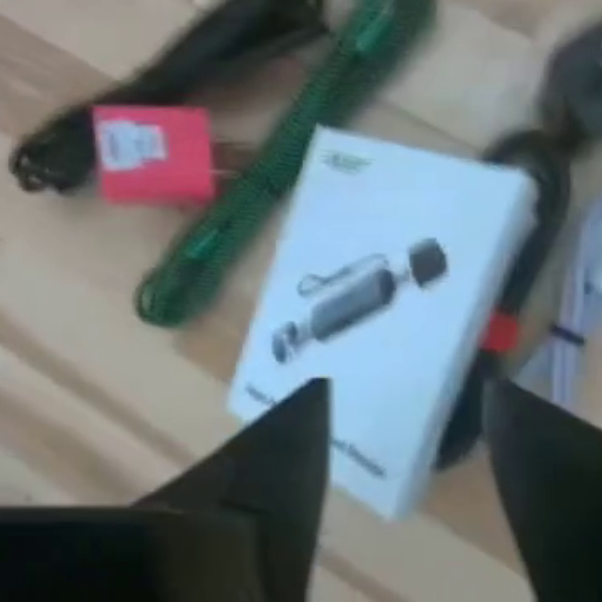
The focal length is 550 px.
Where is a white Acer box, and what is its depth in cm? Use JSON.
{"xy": [410, 224], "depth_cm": 17.4}
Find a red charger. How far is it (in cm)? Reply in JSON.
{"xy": [153, 139], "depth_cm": 19.1}
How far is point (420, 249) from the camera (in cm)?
17.5
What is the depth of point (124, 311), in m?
0.241
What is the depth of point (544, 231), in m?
0.186
